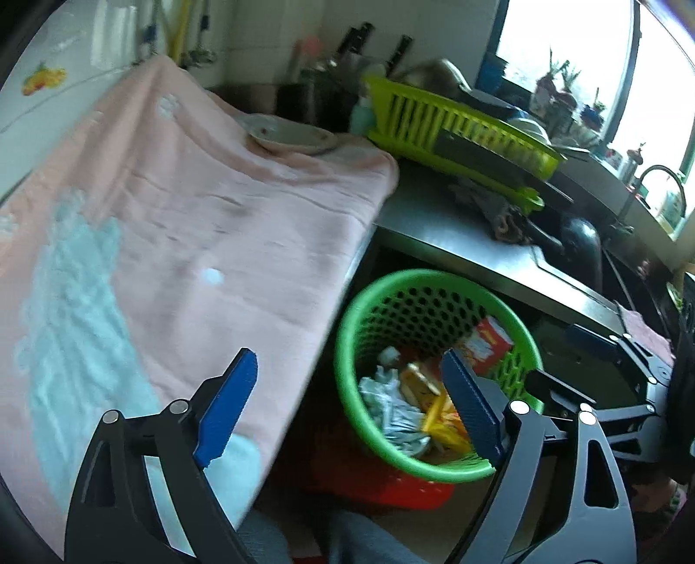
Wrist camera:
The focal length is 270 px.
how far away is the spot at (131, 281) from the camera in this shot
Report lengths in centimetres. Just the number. 21.0
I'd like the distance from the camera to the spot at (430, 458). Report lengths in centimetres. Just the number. 30.7
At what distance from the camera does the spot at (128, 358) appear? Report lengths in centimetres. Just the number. 15.9
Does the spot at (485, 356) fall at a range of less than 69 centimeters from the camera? Yes
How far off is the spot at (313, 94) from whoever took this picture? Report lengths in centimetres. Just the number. 55.3
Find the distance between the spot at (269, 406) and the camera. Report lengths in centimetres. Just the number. 16.0
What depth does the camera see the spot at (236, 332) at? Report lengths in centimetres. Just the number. 19.5
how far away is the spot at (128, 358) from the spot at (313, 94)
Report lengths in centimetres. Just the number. 66.9
